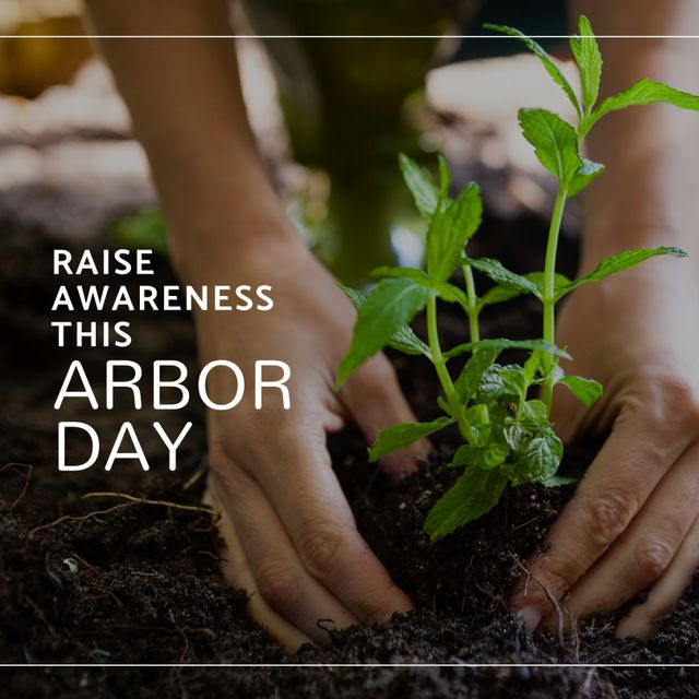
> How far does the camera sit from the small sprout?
462 mm
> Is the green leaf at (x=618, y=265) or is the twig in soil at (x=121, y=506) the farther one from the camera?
The twig in soil
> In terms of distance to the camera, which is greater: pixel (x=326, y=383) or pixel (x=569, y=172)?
Pixel (x=326, y=383)
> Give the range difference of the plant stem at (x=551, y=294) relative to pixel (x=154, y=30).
-181 mm
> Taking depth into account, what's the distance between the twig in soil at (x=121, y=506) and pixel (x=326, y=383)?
109 mm
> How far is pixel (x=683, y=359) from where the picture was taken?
532 mm
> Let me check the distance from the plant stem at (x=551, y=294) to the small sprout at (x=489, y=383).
41 mm
